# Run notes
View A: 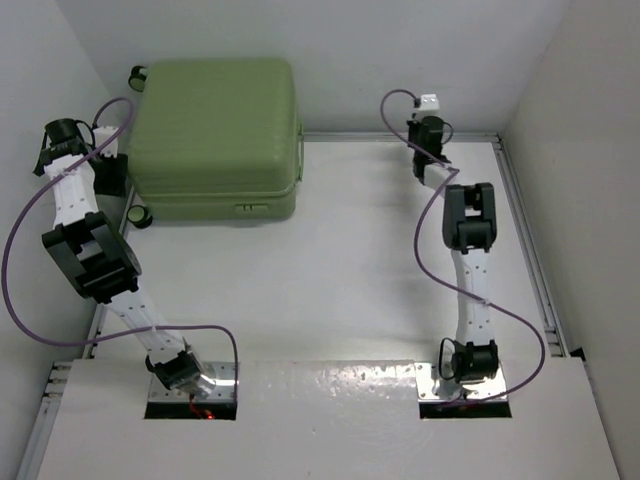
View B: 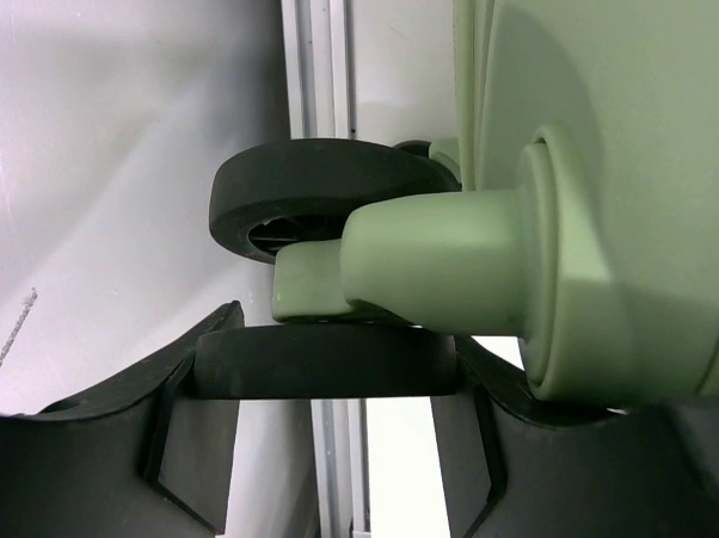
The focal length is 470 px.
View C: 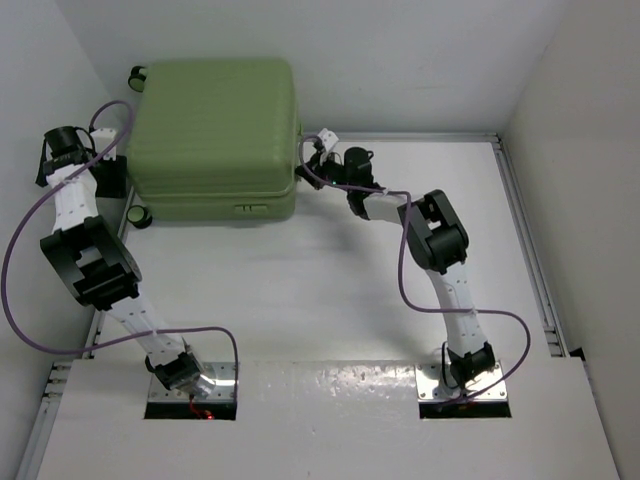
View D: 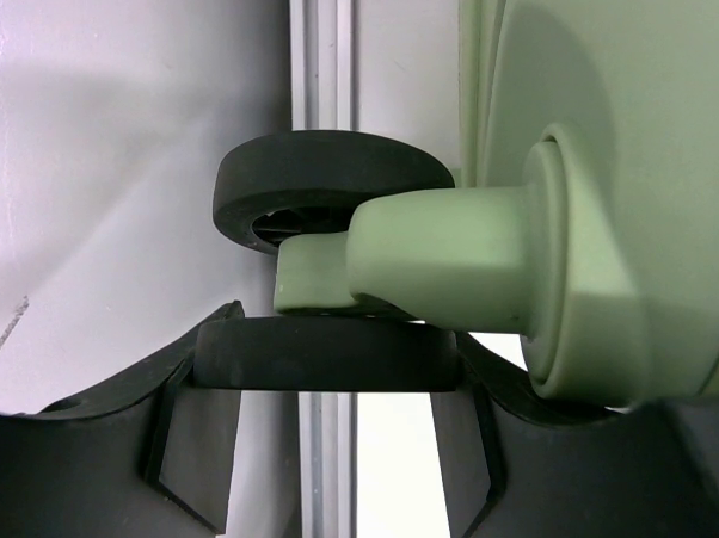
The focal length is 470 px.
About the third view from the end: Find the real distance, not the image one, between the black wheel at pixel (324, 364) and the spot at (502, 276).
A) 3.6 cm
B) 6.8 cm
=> A
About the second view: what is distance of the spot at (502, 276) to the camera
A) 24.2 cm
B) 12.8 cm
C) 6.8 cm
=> C
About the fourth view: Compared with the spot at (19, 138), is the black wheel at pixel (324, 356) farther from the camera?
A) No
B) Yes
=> A
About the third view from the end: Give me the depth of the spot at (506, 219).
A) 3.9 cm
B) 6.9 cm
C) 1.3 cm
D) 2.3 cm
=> B
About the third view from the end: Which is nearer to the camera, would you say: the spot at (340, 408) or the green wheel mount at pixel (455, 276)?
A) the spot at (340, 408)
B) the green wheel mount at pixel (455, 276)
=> B
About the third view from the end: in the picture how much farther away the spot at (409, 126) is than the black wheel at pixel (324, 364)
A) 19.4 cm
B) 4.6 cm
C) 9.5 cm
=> A
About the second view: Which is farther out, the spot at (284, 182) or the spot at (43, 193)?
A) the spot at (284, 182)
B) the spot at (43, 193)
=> B
